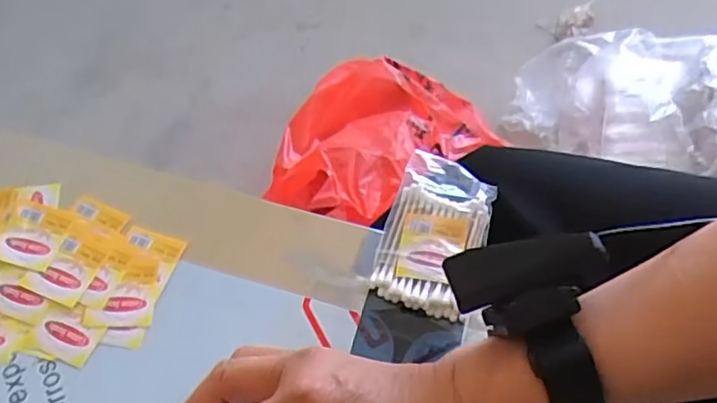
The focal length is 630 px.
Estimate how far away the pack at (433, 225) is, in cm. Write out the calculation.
Edges: (456, 162), (409, 308)
True size ≈ 9.7 cm
Apparent size = √((456 - 409)² + (308 - 162)²) = 153 px
Depth = focal length · true size / apparent size = 630 · 9.7 / 153 = 39.9 cm
